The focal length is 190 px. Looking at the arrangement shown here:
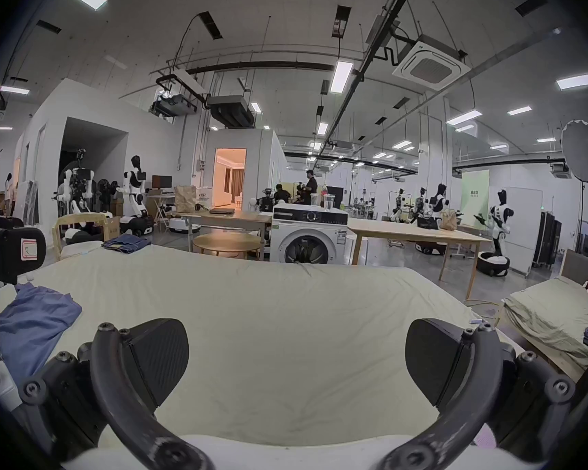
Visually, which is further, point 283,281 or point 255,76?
point 255,76

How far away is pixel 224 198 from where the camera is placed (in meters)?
7.21

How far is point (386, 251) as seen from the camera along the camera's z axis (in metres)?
3.79

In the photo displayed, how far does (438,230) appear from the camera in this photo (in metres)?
1.78

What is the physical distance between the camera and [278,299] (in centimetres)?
68.0

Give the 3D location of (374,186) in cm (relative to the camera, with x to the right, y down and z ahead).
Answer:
(335.4, -199.2, 748.5)

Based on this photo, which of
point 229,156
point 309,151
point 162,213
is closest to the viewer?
point 162,213

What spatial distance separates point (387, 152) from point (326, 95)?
360.4cm

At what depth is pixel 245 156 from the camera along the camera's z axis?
19.731ft

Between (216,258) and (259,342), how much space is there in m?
0.70

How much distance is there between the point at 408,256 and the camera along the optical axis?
11.220 ft

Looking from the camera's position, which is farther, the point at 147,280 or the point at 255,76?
the point at 255,76

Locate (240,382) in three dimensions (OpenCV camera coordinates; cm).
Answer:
(-10.9, 30.5, 31.7)

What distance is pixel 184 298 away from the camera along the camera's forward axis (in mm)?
586

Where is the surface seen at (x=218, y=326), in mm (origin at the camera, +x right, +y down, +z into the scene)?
(-211, 261, 487)

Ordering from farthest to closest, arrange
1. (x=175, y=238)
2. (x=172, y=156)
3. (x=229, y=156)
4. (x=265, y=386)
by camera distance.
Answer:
(x=229, y=156), (x=172, y=156), (x=175, y=238), (x=265, y=386)

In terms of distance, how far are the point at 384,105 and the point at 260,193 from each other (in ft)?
20.80

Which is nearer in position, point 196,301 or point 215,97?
point 196,301

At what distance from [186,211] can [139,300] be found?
1.21 m

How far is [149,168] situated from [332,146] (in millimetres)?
6916

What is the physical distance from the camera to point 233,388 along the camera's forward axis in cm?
29.8

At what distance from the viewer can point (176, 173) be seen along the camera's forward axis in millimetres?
5368

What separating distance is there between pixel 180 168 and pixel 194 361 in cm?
650.2
